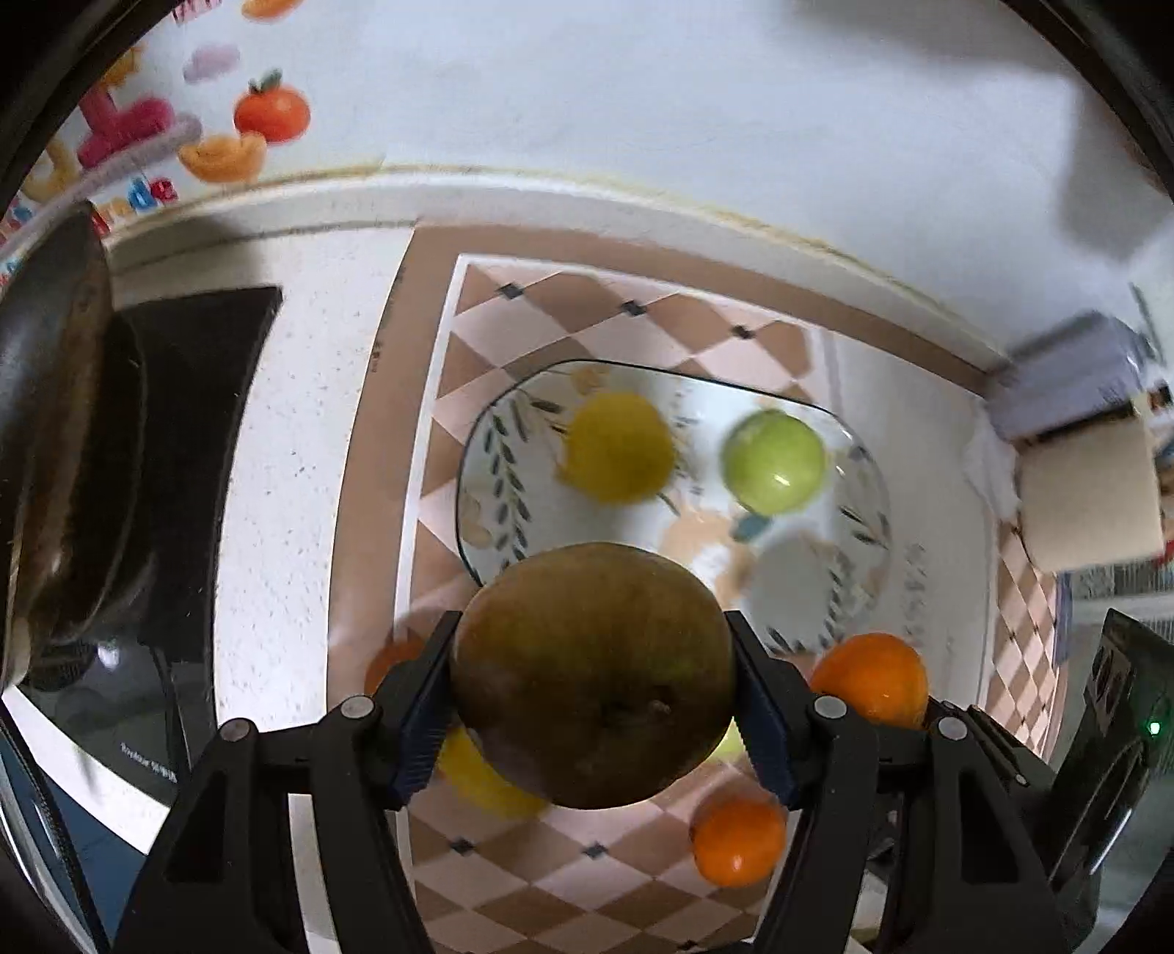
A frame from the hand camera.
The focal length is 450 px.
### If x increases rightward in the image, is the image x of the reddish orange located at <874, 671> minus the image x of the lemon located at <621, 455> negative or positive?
positive

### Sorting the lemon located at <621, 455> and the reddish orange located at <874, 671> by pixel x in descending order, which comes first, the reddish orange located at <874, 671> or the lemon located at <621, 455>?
the reddish orange

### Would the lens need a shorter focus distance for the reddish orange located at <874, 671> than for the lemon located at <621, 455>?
yes

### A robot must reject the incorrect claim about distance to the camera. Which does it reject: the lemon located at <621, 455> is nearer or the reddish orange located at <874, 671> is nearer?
the lemon is nearer

